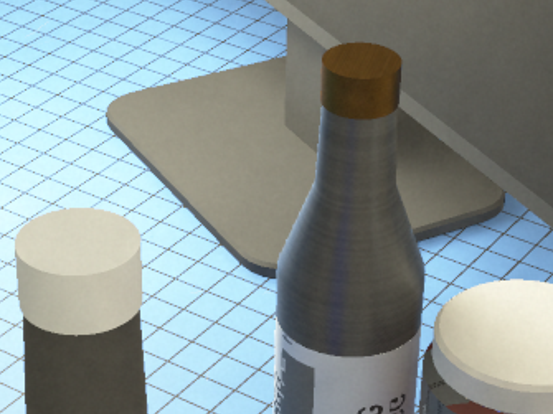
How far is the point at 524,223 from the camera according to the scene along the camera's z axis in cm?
99.4

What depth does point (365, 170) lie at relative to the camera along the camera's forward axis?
66.2 cm

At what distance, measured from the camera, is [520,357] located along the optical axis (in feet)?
2.162

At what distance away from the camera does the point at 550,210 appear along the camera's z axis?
818 millimetres

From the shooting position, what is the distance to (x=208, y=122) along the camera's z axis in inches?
41.96

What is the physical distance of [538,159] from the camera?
2.675 feet

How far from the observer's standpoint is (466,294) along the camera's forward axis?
27.32 inches

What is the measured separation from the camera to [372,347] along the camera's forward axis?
68.9 cm

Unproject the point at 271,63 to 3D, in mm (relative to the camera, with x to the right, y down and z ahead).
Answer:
(-3, -93, 1135)

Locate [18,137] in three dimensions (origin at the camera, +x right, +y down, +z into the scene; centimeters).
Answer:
(-15.7, -4.2, 106.6)

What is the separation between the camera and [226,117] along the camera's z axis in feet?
3.515

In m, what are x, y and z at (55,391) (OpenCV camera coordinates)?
(-0.054, 0.045, 0.424)
